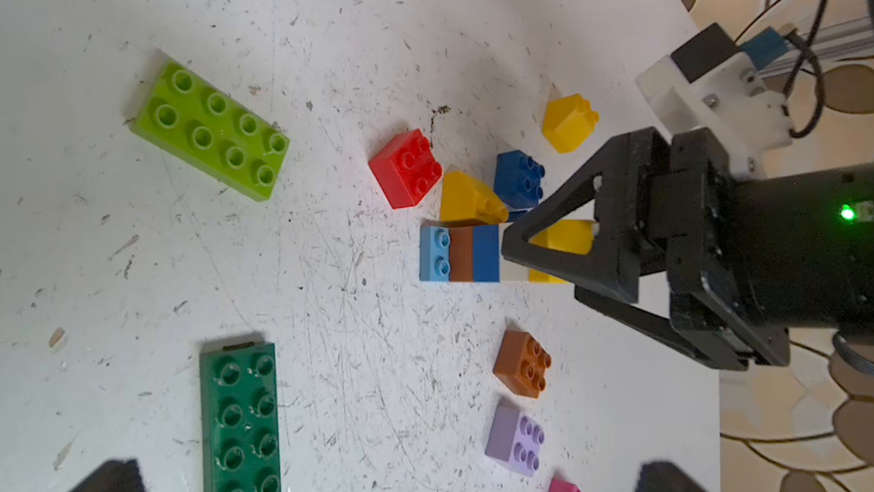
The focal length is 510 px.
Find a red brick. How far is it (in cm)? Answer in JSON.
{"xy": [405, 167], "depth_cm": 28.4}
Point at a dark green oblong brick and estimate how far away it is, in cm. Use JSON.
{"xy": [241, 430], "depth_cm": 21.6}
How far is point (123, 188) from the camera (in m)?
0.204
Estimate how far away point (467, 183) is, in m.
0.324
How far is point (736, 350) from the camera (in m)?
0.227
